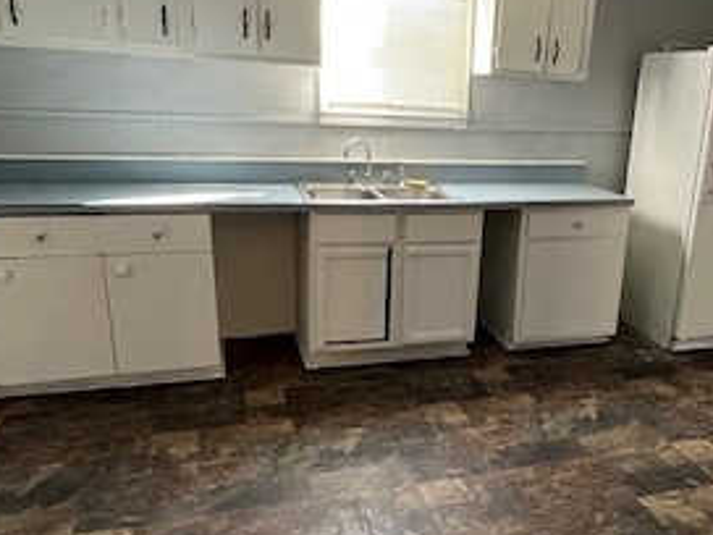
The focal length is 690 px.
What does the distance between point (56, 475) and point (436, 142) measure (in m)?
2.57

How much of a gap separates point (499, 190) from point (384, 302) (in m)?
1.02

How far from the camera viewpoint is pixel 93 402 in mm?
3396

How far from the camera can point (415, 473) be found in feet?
8.95

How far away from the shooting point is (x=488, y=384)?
351 cm

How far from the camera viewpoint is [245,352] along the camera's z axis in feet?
13.0

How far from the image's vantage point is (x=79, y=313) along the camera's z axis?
3362 millimetres

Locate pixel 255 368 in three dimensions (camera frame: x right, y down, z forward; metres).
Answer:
(-0.50, 0.54, 3.77)

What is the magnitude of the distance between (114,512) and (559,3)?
10.7 ft

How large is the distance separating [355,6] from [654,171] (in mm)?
1979

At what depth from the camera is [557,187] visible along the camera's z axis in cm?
419

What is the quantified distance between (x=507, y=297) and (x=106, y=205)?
210 cm

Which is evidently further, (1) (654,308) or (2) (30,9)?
(1) (654,308)

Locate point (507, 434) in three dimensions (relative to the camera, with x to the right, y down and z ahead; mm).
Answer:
(688, 752, 3003)

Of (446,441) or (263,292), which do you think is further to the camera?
(263,292)

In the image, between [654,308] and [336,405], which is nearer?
[336,405]

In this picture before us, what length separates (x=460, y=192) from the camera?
3906 mm

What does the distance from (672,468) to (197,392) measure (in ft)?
7.28

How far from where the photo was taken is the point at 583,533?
7.56 ft

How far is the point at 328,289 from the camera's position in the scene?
11.7 ft

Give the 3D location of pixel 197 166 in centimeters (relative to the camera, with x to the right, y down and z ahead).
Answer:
(-79, -52, 387)
